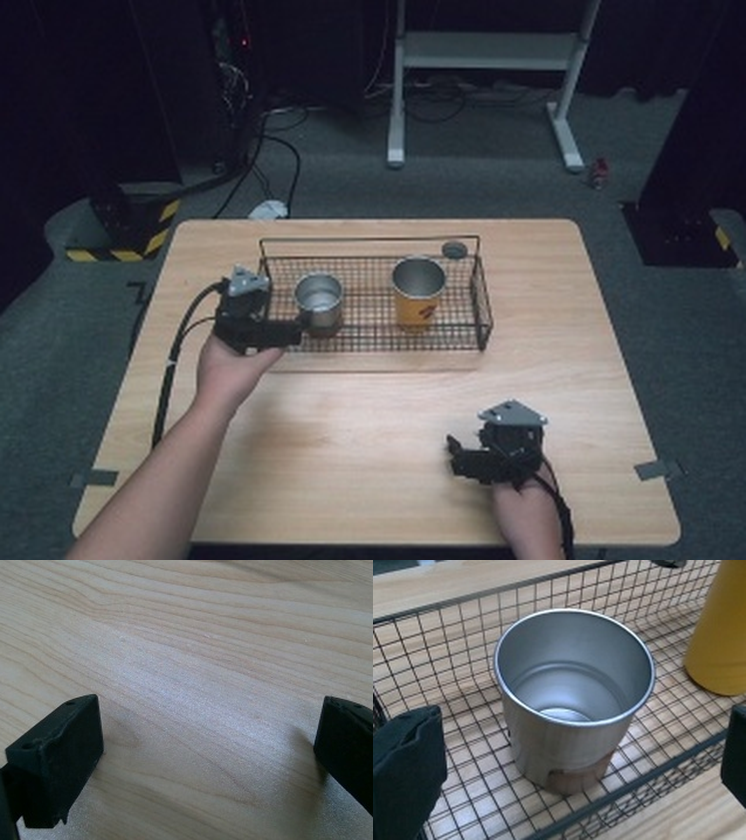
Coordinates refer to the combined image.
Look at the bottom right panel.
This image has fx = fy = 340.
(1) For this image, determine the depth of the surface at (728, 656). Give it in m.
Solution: Around 0.240 meters.
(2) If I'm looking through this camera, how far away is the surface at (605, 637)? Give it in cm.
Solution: Around 19.7 centimeters.
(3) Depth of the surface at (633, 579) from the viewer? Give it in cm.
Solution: Around 36.5 centimeters.
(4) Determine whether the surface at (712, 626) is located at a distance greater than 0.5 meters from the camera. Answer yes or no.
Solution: No.
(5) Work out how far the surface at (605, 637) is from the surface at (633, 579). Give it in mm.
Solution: Around 199 millimeters.
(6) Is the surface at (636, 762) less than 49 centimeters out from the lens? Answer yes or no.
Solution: Yes.
